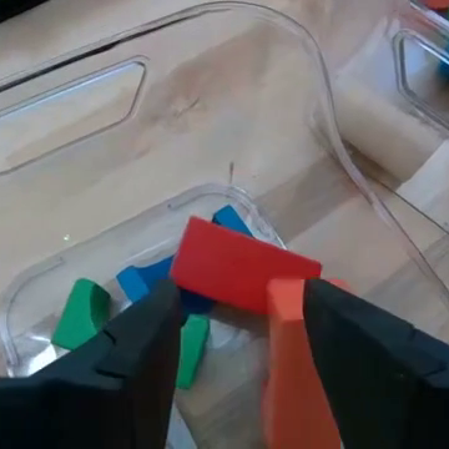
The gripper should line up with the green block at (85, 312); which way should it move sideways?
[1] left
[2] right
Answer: [1]
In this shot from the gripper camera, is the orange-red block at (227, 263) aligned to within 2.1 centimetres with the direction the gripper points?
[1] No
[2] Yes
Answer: [2]
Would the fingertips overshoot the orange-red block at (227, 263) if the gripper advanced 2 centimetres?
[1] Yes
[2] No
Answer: [2]
